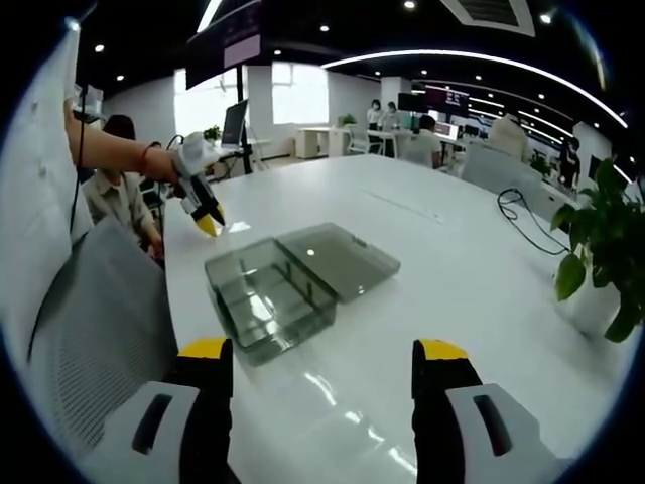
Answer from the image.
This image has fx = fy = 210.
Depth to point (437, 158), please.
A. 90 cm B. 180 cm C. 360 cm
B
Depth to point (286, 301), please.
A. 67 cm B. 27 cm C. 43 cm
B
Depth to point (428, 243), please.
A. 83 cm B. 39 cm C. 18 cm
B
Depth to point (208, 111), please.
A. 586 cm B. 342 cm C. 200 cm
B
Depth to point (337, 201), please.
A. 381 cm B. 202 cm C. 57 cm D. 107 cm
C
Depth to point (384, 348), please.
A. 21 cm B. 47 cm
A
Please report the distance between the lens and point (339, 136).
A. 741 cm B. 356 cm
B
